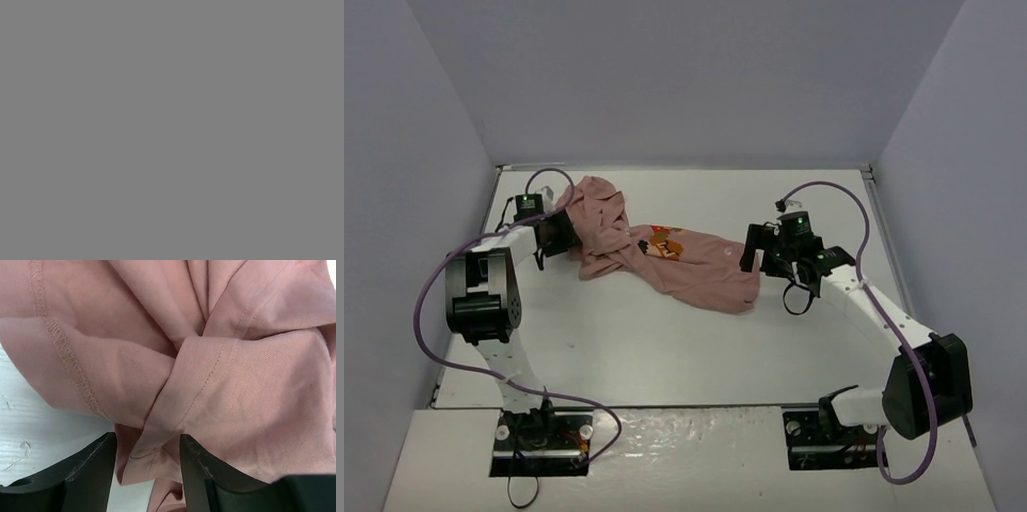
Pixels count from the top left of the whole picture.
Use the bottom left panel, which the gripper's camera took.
**Question:** How far sideways must you move the gripper to be aligned with the t-shirt at (220, 383)?
(a) 39mm left
(b) 39mm right
**Answer:** (b)

**Question:** Project the fingertip-to-t-shirt at (220, 383) vector onto the approach axis: how long is it?
**Answer:** 9mm

